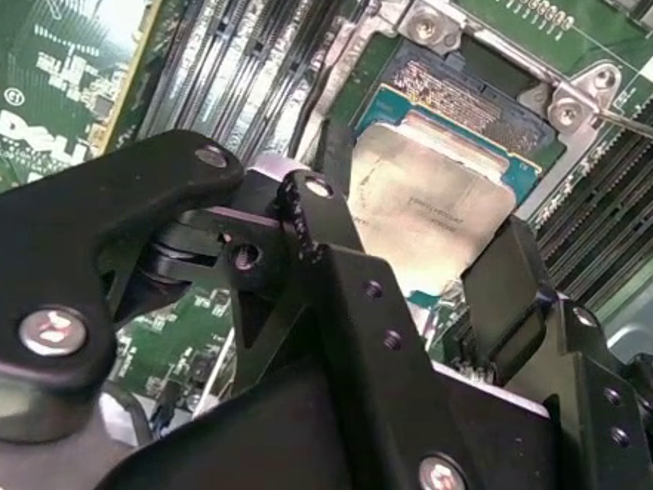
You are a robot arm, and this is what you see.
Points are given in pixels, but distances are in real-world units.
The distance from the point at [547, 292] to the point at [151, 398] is 7 inches.
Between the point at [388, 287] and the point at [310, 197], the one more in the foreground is the point at [388, 287].
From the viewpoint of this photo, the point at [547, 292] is 5 inches away.
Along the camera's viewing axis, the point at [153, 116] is 7 inches out.
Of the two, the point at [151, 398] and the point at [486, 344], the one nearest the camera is the point at [486, 344].
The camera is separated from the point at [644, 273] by 7 inches.
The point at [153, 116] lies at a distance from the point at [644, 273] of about 6 inches.
